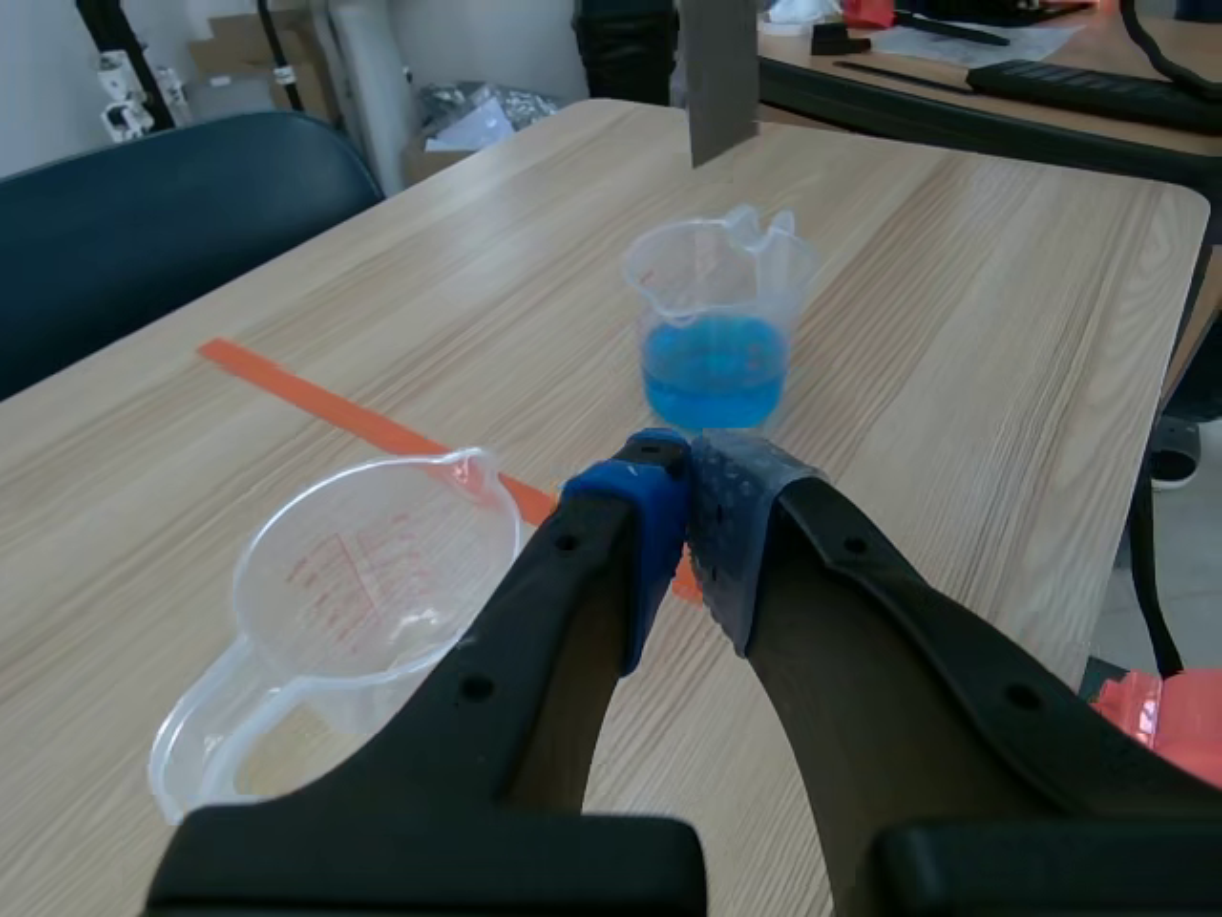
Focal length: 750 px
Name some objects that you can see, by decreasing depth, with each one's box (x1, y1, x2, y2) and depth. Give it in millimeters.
1. clear plastic bag: [418, 82, 561, 138]; 2330 mm
2. cardboard box: [189, 11, 340, 124]; 2208 mm
3. cardboard box: [403, 145, 475, 185]; 2183 mm
4. black keyboard: [966, 61, 1222, 136]; 678 mm
5. dark blue chair: [0, 113, 384, 399]; 598 mm
6. orange tape strip: [199, 338, 701, 602]; 495 mm
7. clear plastic measuring cup: [624, 206, 819, 430]; 411 mm
8. clear plastic measuring cup: [149, 449, 521, 823]; 286 mm
9. red plastic object: [1092, 669, 1222, 787]; 225 mm

